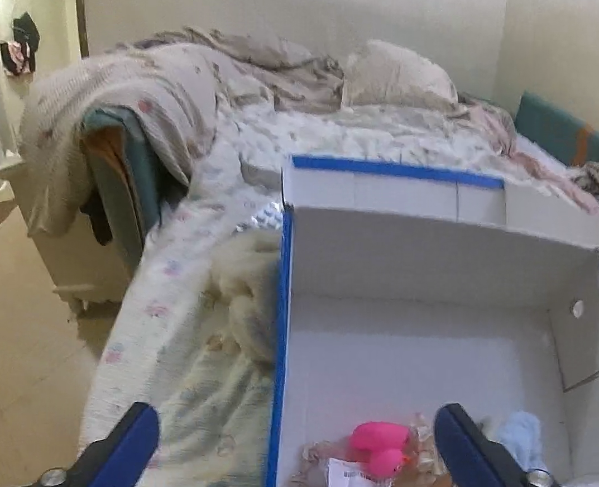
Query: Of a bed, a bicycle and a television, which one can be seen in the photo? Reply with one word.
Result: Bed
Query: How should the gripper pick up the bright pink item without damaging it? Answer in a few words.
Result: Grip gently from above
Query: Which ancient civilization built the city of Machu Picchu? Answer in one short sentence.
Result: The Inca built Machu Picchu.
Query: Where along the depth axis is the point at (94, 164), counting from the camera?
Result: It's roughly 46 cm from the lens.
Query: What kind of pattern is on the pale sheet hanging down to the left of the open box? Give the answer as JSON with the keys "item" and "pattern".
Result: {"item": "pale sheet", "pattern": "small scattered printed motifs"}
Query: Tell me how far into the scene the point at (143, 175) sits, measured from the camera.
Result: I'd estimate 49 cm.
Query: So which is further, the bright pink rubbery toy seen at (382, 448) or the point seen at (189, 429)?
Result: The point seen at (189, 429) is further.
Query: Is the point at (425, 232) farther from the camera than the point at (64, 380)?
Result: No.
